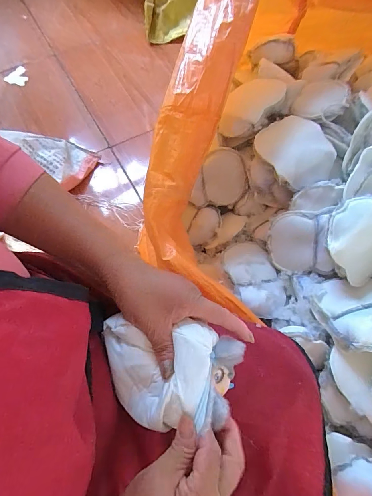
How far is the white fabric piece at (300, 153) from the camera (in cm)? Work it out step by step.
Endpoints: (274, 122), (327, 180)
Actual span ~ 17.6 cm
Apparent span = sqrt((327 - 274)**2 + (180 - 122)**2) = 79 px
Focal length ~ 300 px
Depth = focal length * actual span / apparent span = 300 * 17.6 / 79 = 66.8 cm
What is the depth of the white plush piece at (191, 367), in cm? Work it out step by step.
Endpoints: (105, 349), (245, 349)
Actual span ~ 14.1 cm
Apparent span = 245 - 105 = 140 px
Depth = focal length * actual span / apparent span = 300 * 14.1 / 140 = 30.2 cm
